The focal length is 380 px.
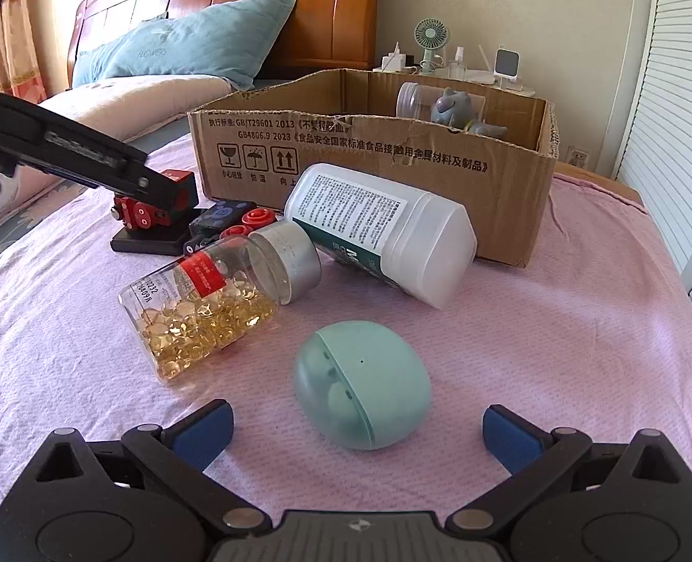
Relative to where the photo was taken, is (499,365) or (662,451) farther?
(499,365)

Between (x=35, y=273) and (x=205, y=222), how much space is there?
16.6cm

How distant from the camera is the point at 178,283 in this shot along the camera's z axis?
0.491ft

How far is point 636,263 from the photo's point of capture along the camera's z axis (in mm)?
238

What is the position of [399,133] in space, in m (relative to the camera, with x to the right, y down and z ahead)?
(0.029, -0.082, 0.203)

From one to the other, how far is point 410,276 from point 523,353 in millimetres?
72

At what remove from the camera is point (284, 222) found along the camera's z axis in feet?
0.624

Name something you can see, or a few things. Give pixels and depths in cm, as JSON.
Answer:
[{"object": "mint case", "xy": [365, 383], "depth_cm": 13.3}]

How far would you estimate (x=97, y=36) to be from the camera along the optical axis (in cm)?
137.7

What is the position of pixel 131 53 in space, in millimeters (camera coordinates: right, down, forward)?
(-736, -801, 1020)

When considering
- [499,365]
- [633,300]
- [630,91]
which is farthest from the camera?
[630,91]

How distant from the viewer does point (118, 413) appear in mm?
147

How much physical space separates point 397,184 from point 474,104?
0.256 meters

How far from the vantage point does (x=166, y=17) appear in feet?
3.907

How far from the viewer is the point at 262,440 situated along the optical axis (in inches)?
5.54

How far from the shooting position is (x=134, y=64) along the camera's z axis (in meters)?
1.010

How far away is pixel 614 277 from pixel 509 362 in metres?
0.130

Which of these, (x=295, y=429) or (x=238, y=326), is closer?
(x=295, y=429)
